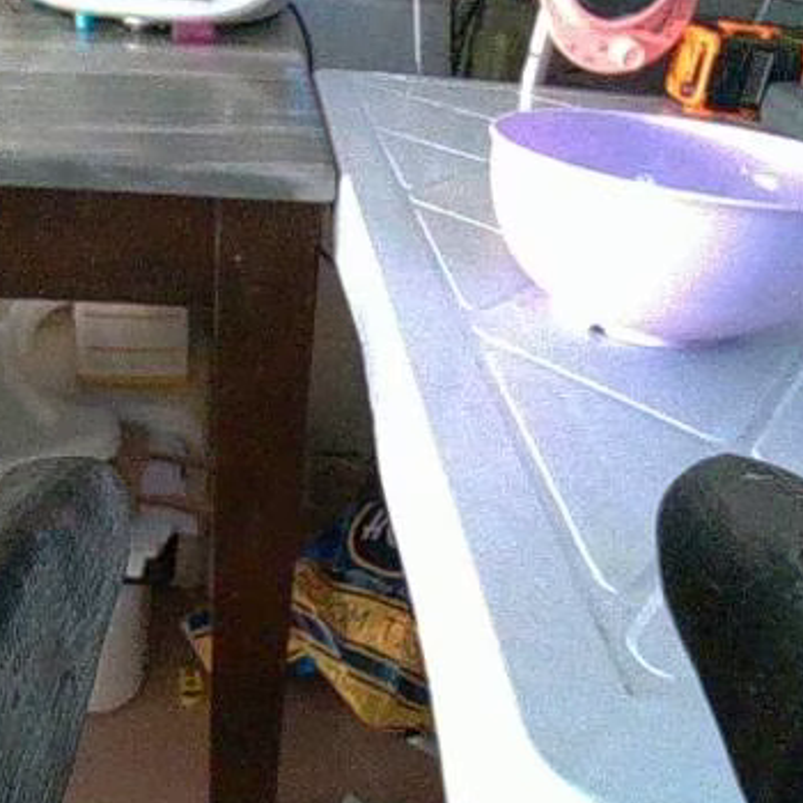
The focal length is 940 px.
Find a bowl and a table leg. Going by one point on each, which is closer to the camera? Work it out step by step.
Bowl: at (666, 228), depth ~ 28.6 cm
Table leg: at (264, 239), depth ~ 54.1 cm
Comparison: 28.6 < 54.1
Answer: bowl
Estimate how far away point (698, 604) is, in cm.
9.2
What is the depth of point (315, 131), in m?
0.577
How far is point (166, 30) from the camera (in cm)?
82.4
